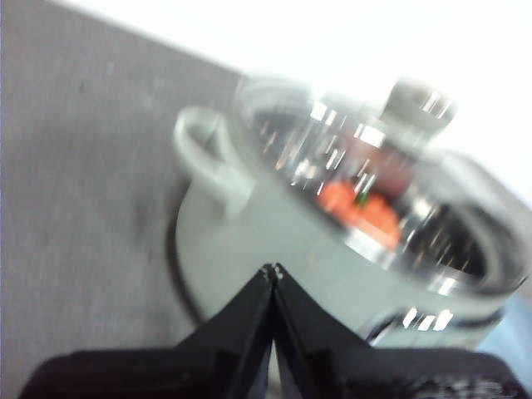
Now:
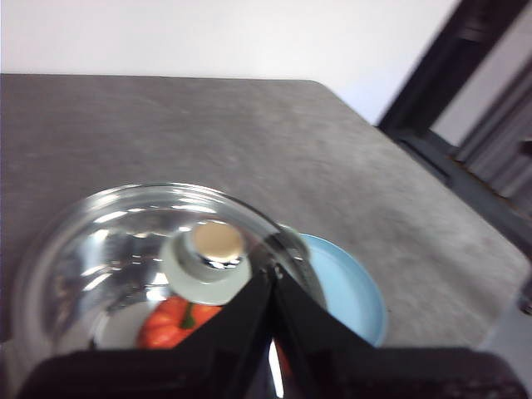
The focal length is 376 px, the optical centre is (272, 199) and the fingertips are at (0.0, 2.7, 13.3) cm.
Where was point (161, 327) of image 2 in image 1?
[337, 192]
